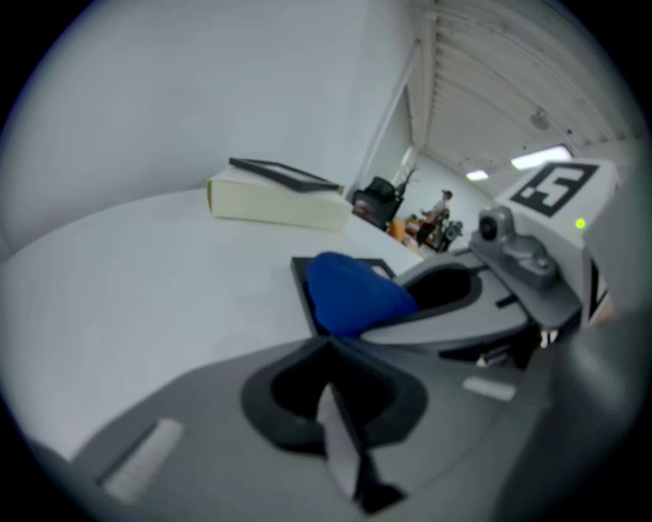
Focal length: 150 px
(1) I'd like the distance from the camera to the spot at pixel column 305, row 144. [metres] Format: JSON
Solution: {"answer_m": 0.611}
(2) What's the distance between the cloth @ column 351, row 291 and the spot at pixel column 214, row 261, in metres? Format: JSON
Solution: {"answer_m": 0.150}
(3) The cloth @ column 351, row 291 is less than 0.16 m from camera, true? Format: JSON
Solution: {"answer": true}
(4) What's the camera depth reading for the spot at pixel column 266, row 196, in metres? Format: JSON
Solution: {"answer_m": 0.216}
